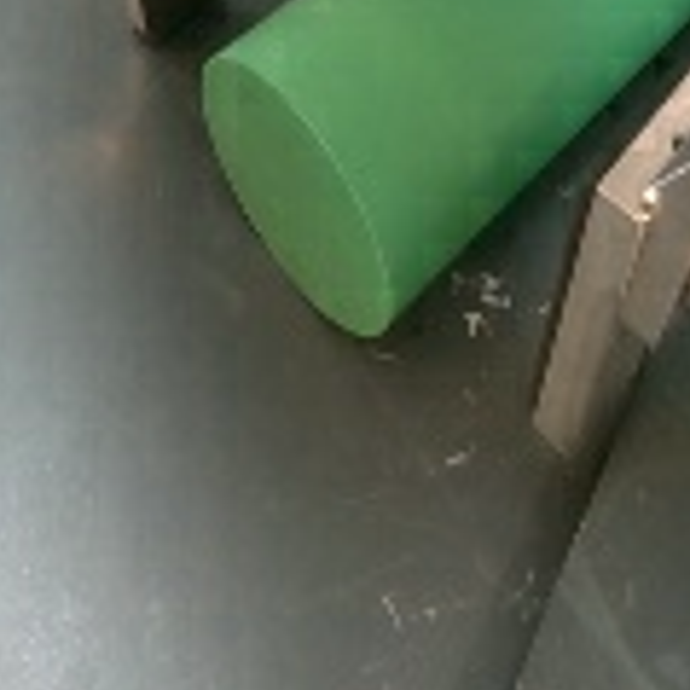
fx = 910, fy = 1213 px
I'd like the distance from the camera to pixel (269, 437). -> 14.1 centimeters
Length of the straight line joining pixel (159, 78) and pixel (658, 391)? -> 9.5 centimeters
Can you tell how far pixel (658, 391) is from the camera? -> 13.7 centimeters
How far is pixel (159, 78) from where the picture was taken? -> 16.4 centimeters
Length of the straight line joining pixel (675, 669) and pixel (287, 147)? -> 7.4 centimeters
